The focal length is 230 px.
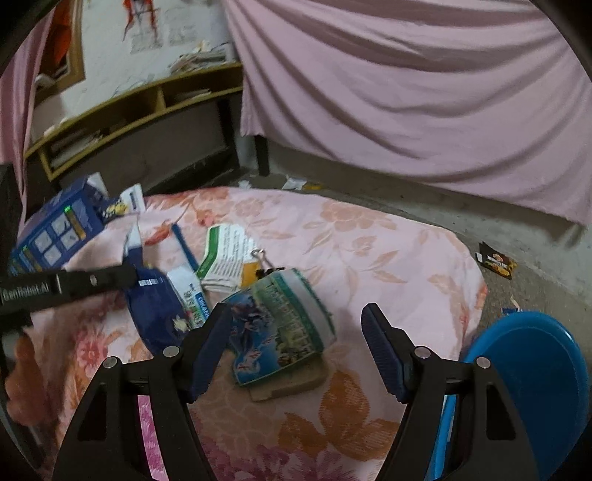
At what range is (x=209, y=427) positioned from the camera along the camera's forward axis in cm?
8.9

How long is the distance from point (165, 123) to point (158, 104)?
0.39 metres

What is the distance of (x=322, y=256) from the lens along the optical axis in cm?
18.8

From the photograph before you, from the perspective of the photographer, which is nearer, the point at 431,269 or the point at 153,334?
the point at 153,334

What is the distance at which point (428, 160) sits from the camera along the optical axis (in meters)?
0.69

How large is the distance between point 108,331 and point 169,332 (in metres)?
0.07

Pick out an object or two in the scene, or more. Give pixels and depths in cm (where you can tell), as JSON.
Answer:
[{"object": "pink sheet", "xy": [407, 93], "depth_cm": 60.9}, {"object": "pink floral cover", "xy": [370, 237], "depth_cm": 18.9}, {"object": "binder clip", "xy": [261, 259], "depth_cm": 19.8}, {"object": "small white carton", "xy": [189, 292], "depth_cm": 15.1}, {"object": "blue pen", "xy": [183, 245], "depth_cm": 21.4}, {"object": "dark snack wrapper", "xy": [496, 259]}]

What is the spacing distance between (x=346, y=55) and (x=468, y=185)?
680 millimetres

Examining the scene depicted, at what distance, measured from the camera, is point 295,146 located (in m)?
0.99

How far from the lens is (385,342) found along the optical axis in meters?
0.08

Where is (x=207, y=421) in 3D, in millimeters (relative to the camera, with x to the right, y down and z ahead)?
(-48, 97, 92)

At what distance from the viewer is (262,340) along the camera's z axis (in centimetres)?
12.1

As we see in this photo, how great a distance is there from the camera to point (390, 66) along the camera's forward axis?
57.8 cm

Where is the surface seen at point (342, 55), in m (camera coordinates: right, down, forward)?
(0.188, -0.743, 0.636)

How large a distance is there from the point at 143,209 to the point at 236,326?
269 millimetres

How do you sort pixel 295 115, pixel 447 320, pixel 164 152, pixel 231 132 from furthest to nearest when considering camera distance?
pixel 231 132
pixel 164 152
pixel 295 115
pixel 447 320

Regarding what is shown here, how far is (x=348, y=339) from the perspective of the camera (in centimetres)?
13.2
